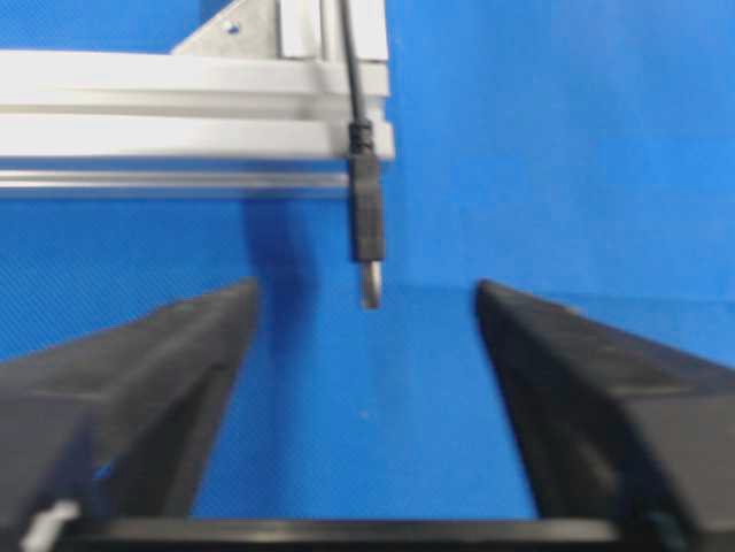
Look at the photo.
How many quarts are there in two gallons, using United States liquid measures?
Eight quarts
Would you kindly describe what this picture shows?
A dark cable with a metal-tipped end hangs in front of silvery metal rails above a blue surface, with two dark gripper jaws in the foreground.
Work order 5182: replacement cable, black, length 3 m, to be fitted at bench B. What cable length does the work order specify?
3 m
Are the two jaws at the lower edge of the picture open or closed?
The two jaws are open, with a clear gap between them.
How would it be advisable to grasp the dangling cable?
Gently, by the thicker section near its end.
Farther one, the point at (606, 24) or the point at (23, 243)?
The point at (606, 24).
How far away from the viewer does the plug at (365, 235) sit? Report lengths in mm.
179 millimeters.
Is the point at (146, 192) further away from the camera than the point at (389, 29)? Answer yes or no.
No.
How far does the camera sit from the point at (316, 60)? Report lengths in mm.
204 millimeters.
